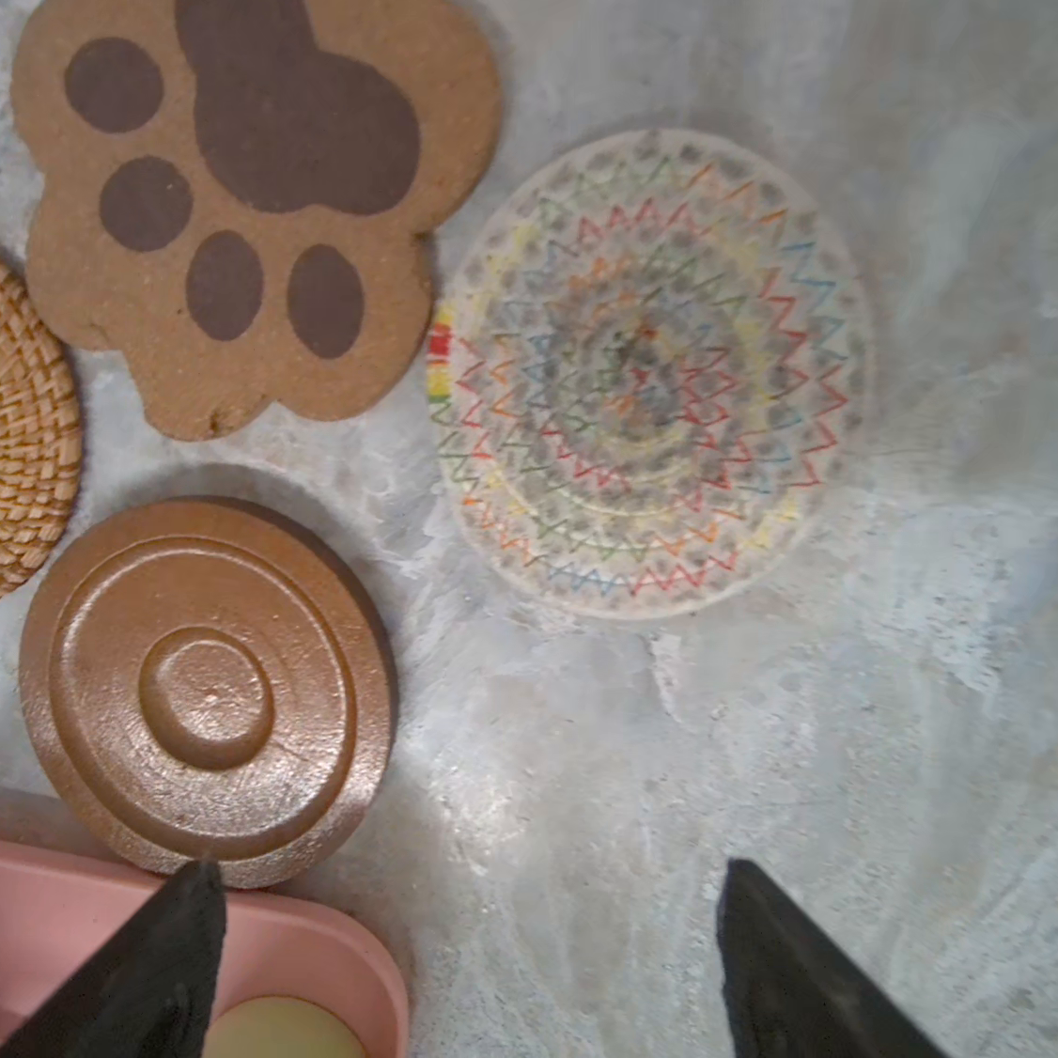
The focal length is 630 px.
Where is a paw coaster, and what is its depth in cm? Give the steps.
Location: (258, 88)
Opposite edges: (42, 196), (489, 158)
Span in pixels = √((489 - 42)² + (196 - 158)²) = 449 px
Real span ≈ 11.6 cm
Distance from the camera = focal length × real span / span in pixels = 630 × 11.6 / 449 = 16.3 cm
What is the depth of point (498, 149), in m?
0.16
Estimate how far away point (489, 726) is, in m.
0.18
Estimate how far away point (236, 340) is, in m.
0.17
